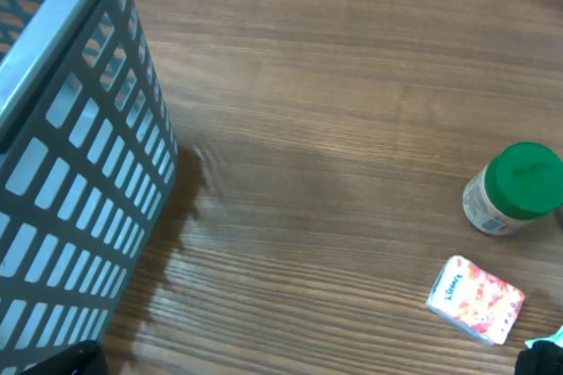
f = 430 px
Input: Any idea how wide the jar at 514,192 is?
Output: 0.063 m
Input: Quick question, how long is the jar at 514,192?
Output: 0.098 m
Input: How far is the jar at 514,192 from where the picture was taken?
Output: 0.369 m
